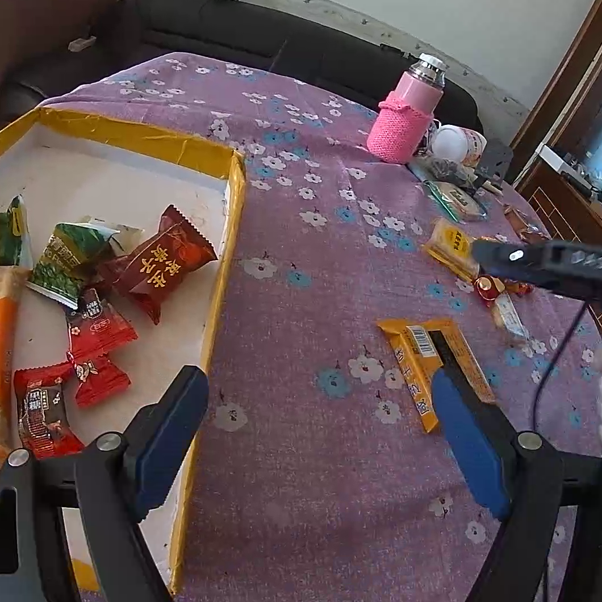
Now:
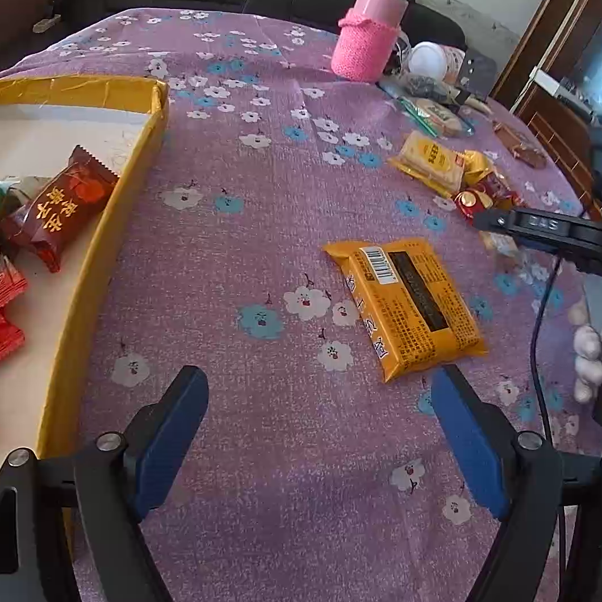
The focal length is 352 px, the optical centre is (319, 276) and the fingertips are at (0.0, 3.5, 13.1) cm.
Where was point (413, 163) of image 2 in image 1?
[441, 249]
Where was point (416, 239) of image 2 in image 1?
[445, 319]
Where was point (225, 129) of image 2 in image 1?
[286, 204]
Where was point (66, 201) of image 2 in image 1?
[170, 261]
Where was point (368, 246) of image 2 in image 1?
[412, 325]
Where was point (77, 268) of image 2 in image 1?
[183, 325]
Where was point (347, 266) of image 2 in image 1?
[397, 341]
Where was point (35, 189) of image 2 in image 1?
[128, 240]
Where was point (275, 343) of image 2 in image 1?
[344, 400]
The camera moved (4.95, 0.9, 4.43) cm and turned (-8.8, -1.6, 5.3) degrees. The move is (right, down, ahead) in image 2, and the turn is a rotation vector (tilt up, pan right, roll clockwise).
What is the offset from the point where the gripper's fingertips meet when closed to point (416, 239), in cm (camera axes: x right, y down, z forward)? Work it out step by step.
Match in image 1: (445, 319)
Lens distortion: too large to triangulate
Estimated depth ≈ 23.3 cm
Right of the camera ≈ 6.7 cm
Down from the camera ≈ -2.5 cm
Offset = (right, down, depth) - fingertips = (6.7, -2.5, 23.3) - (0.0, 3.5, 13.1) = (6.7, -6.0, 10.2) cm
Would closing now pinch that exact spot? no
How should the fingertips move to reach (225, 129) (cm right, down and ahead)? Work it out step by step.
Match in image 1: (286, 204)
Lens distortion: too large to triangulate
Estimated depth ≈ 27.5 cm
Right of the camera ≈ -8.1 cm
Down from the camera ≈ -12.5 cm
Offset = (right, down, depth) - fingertips = (-8.1, -12.5, 27.5) - (0.0, 3.5, 13.1) = (-8.1, -16.0, 14.4) cm
Would closing now pinch that exact spot? no
